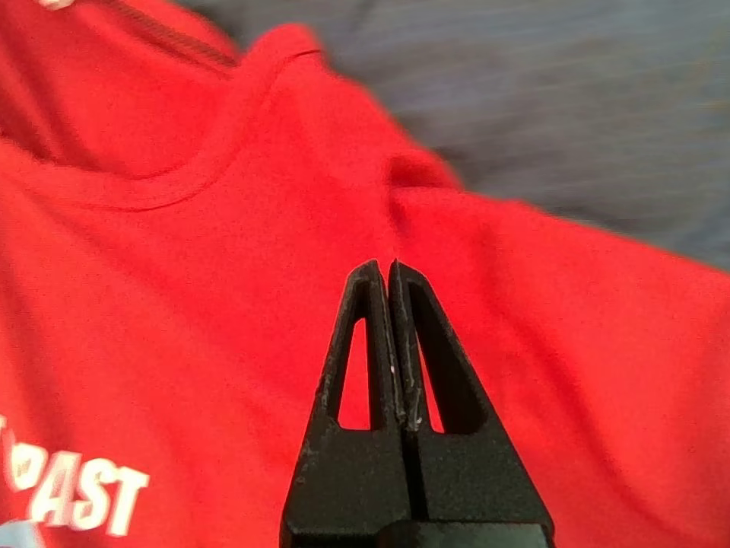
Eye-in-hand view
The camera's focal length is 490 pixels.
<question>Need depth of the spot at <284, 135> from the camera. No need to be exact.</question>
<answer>From the viewpoint of this photo, the spot at <284, 135> is 18 cm away.</answer>
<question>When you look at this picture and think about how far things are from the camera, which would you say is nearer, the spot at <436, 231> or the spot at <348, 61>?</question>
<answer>Measured from the camera, the closer of the spot at <436, 231> and the spot at <348, 61> is the spot at <436, 231>.</answer>
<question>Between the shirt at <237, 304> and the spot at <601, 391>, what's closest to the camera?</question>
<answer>The nearer to the camera, of the shirt at <237, 304> and the spot at <601, 391>, is the spot at <601, 391>.</answer>
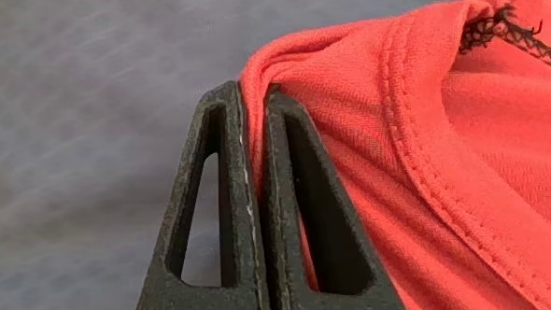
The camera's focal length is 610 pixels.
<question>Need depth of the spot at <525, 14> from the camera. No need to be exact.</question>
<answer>From the viewpoint of this photo, the spot at <525, 14> is 14 cm away.</answer>
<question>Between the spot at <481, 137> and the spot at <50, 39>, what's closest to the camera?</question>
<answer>The nearer to the camera, of the spot at <481, 137> and the spot at <50, 39>, is the spot at <481, 137>.</answer>
